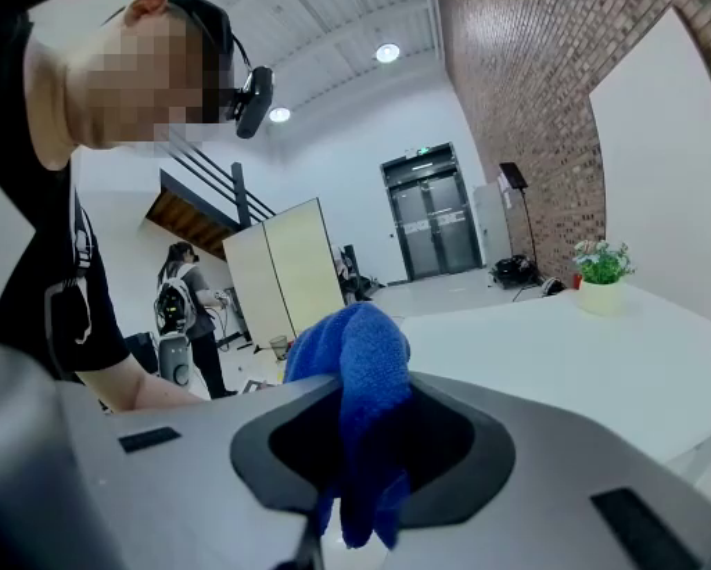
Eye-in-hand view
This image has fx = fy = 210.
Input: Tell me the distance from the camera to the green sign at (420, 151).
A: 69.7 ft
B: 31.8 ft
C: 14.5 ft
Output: C
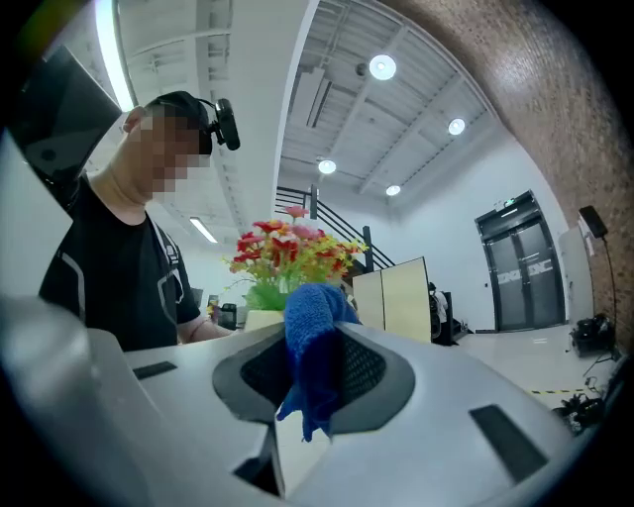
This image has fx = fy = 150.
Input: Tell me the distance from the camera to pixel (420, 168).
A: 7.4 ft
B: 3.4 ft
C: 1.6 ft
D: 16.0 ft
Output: D
